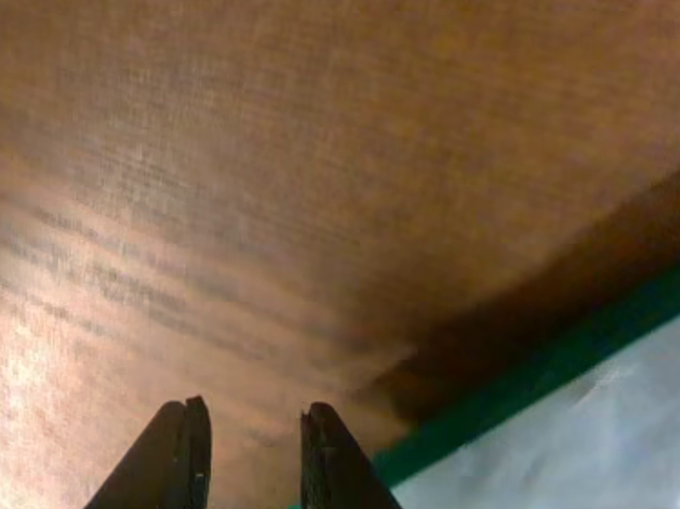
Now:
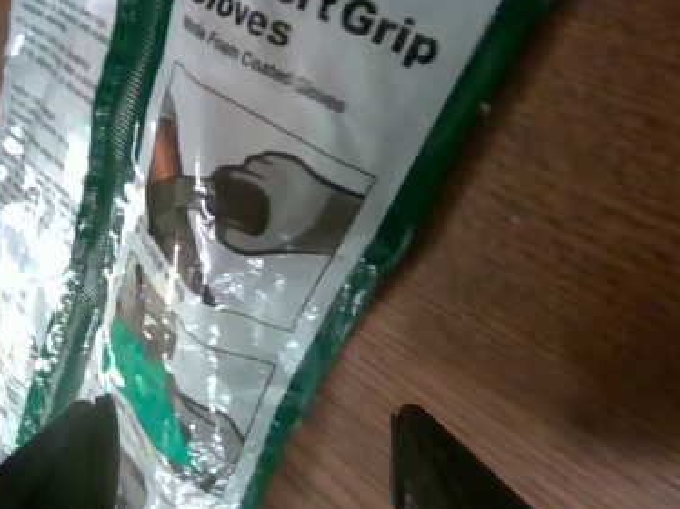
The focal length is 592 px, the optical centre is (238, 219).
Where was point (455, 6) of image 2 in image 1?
out of view
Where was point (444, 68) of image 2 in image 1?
out of view
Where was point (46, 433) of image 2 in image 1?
on the gripper
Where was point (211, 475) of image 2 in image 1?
out of view
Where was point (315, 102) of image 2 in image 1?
out of view
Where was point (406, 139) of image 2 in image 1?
out of view
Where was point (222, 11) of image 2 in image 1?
out of view
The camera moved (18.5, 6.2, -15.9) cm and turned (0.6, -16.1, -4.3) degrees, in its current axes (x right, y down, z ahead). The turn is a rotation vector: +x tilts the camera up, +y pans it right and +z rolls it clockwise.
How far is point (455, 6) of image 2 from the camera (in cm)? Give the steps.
Match in image 1: out of view, so can't triangulate
Depth by eye ≈ 9.2 cm
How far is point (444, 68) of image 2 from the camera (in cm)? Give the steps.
Match in image 1: out of view, so can't triangulate
Depth by eye ≈ 9.5 cm
